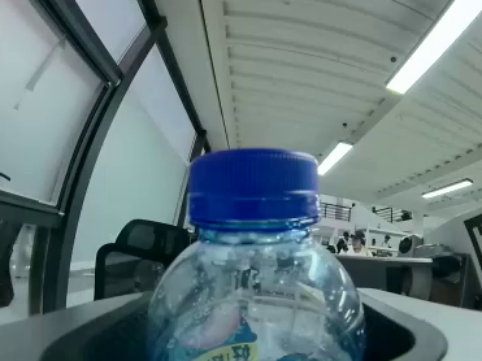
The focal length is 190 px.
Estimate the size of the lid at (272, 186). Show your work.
Real span ≈ 5.7 cm
Opposite edges: (190, 186), (317, 186)
Span in pixels = 317 - 190 = 127 px
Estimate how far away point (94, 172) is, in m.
0.99
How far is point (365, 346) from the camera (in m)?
0.08
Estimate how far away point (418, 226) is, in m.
3.36
